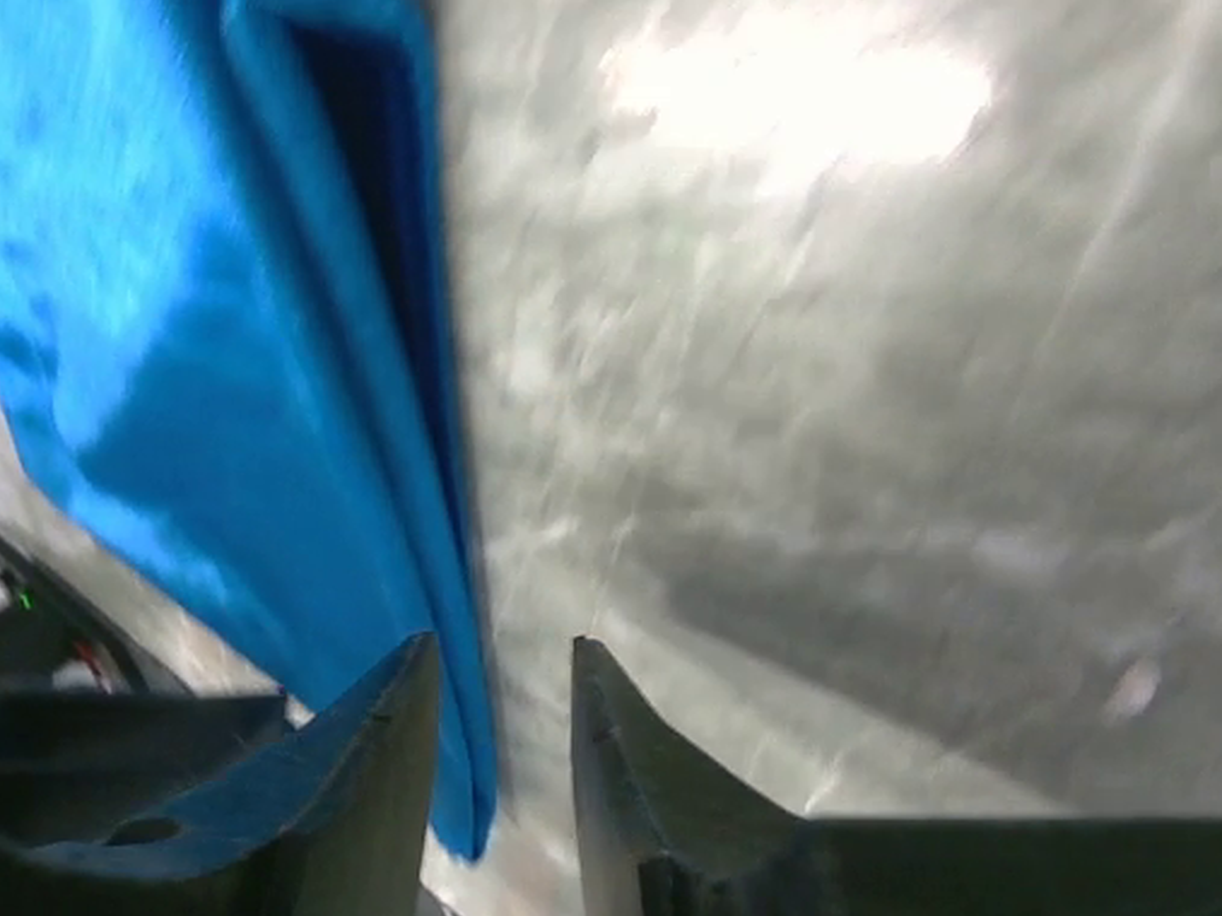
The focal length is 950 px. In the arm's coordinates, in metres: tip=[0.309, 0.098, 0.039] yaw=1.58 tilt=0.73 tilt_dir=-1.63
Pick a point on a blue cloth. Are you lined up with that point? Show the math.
Blue cloth: at (165, 174)
Going straight down, the gripper lands at: (602, 572)
Error right in the image ≈ -0.099 m
Error up in the image ≈ 0.042 m
Image right, in the arm's axes = (cos(yaw), sin(yaw)) = (cos(1.58), sin(1.58)) = (-0.009, 1.000)
Image up, in the arm's axes = (-sin(yaw), cos(yaw)) = (-1.000, -0.009)
Move = error right * image right + error up * image up = -0.099 * (-0.009, 1.000) + 0.042 * (-1.000, -0.009) = (-0.041, -0.099) m
New position = tip + move = (0.309, 0.098) + (-0.041, -0.099) = (0.268, -0.001) m
Length of the move = sqrt((-0.041)^2 + (-0.099)^2) = 0.107 m
Lined up (within 0.02 m)? 0.107 >= 0.02, so no
